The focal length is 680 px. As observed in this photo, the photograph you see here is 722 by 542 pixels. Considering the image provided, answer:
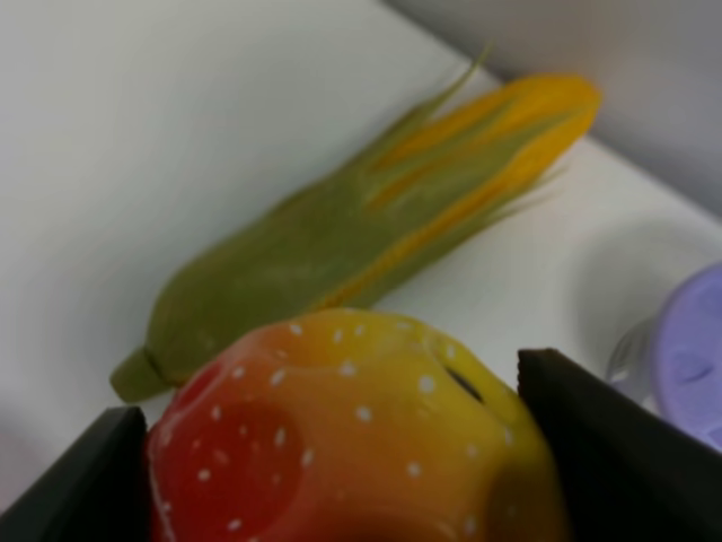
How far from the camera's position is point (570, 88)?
10.81 inches

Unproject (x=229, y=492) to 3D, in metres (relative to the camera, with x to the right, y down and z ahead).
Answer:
(-0.016, 0.028, 0.087)

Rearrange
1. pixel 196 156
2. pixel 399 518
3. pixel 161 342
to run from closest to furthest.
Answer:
pixel 399 518 < pixel 161 342 < pixel 196 156

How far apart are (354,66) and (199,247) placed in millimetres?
103

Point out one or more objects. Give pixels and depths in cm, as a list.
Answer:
- corn cob [340,250]: 24.3 cm

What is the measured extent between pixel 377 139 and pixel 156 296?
10.5cm

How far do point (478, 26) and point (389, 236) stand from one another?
111mm

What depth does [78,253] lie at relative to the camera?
0.24m

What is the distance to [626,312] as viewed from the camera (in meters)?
0.26

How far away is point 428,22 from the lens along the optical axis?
30.9 centimetres

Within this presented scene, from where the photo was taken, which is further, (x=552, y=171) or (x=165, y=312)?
(x=552, y=171)

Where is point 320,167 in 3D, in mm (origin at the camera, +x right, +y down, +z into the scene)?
(-14, -42, 267)

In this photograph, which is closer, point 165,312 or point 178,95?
point 165,312

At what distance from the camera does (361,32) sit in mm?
293

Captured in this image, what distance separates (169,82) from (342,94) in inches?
2.74

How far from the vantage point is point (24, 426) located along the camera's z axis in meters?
0.22

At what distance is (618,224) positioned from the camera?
0.881 feet

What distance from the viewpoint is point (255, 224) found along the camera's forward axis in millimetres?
252
